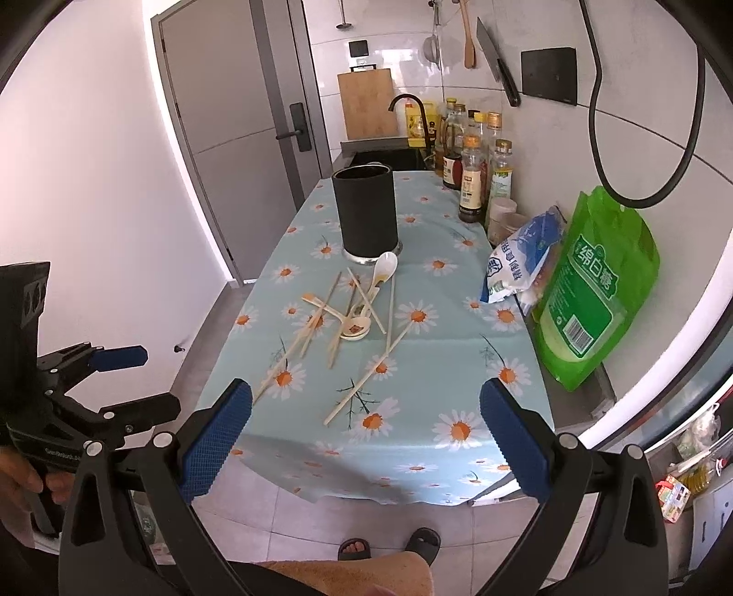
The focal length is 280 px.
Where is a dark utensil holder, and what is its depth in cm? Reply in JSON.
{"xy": [365, 189], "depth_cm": 42.6}
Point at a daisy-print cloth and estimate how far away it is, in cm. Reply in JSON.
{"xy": [413, 437], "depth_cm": 27.9}
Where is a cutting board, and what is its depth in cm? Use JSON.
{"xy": [367, 91], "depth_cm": 104.9}
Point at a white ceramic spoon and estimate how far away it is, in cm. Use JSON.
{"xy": [357, 329], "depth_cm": 39.5}
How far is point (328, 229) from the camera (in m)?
0.637
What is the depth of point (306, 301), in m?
0.465
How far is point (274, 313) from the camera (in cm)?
45.2
